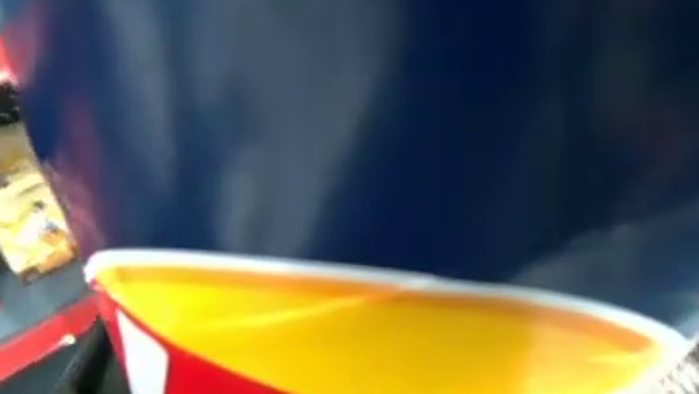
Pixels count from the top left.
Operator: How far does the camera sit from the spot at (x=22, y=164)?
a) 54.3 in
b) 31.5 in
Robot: b
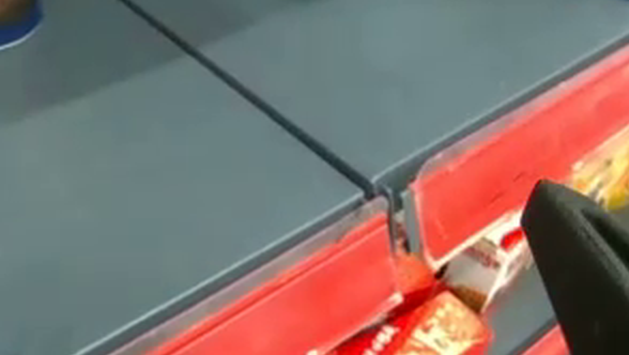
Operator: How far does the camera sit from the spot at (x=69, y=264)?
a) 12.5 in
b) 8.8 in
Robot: b
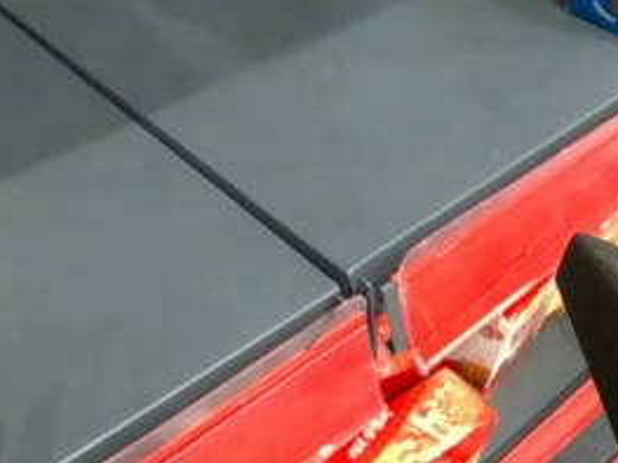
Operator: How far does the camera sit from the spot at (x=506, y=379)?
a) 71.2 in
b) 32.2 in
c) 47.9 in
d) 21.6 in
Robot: b
